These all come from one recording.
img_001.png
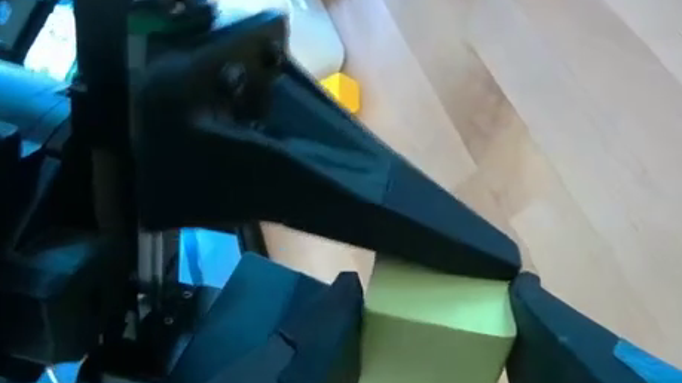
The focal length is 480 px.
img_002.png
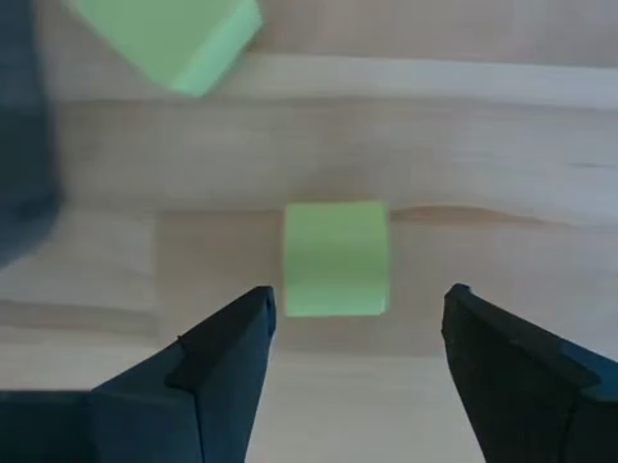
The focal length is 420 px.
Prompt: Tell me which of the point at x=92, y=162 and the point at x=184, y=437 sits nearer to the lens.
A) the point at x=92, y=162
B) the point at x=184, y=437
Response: B

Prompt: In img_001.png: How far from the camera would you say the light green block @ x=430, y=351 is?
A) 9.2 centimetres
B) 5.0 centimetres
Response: A

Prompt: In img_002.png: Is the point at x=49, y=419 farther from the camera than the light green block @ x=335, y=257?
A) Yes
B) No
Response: B

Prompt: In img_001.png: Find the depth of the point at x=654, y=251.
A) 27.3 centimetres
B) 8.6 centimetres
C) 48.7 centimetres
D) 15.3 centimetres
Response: A

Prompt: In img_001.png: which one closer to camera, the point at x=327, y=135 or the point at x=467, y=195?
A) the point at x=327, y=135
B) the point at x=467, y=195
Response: A

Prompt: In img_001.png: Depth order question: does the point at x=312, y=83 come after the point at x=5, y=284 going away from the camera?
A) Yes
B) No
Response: A

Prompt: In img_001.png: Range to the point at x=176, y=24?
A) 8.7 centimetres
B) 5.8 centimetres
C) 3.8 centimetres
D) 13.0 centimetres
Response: A

